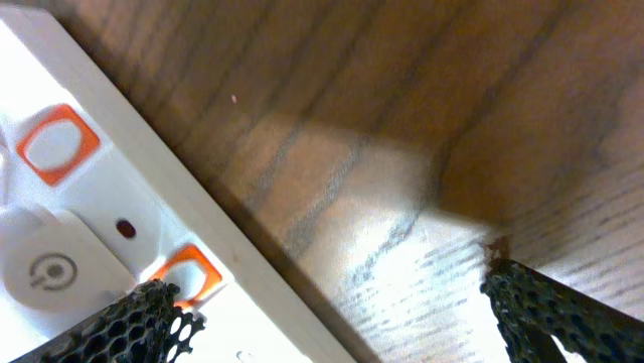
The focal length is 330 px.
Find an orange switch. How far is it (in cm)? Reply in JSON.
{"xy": [61, 141], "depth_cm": 9.3}
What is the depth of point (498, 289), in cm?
9.0
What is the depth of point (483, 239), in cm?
9.3
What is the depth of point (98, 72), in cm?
10.4
